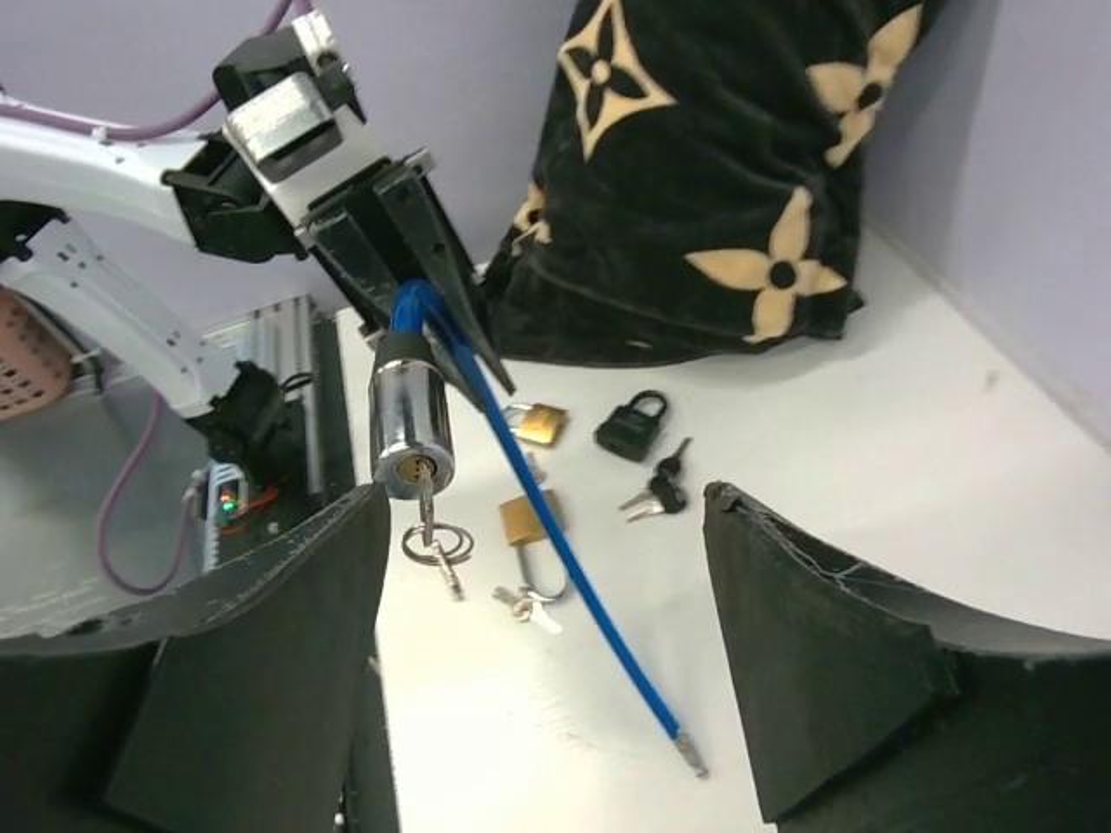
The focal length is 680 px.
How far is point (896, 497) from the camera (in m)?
0.629
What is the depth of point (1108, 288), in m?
0.579
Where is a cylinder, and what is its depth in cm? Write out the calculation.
Pixel: (410, 426)
Edges: (370, 418), (448, 413)
Span in the image = √((448 - 370)² + (418 - 413)²) = 78 px
Actual span ≈ 2.3 cm
Depth = focal length · actual span / span in the image = 680 · 2.3 / 78 = 20.1 cm
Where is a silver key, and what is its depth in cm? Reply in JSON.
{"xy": [526, 608], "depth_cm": 62.1}
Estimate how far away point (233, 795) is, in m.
0.078
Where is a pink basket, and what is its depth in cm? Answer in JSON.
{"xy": [37, 365], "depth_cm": 87.2}
